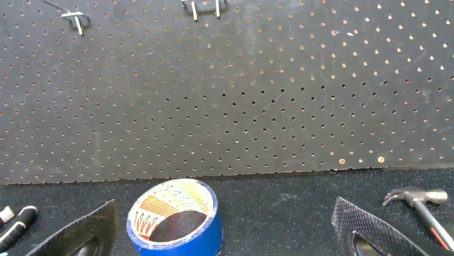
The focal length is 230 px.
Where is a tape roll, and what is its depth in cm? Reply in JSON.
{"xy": [174, 227], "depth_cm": 27.4}
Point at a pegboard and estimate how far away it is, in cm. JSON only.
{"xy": [292, 85], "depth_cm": 29.9}
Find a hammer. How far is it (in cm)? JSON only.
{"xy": [413, 195], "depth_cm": 26.3}
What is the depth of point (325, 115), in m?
0.304
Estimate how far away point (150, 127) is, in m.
0.331
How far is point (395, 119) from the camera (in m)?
0.297
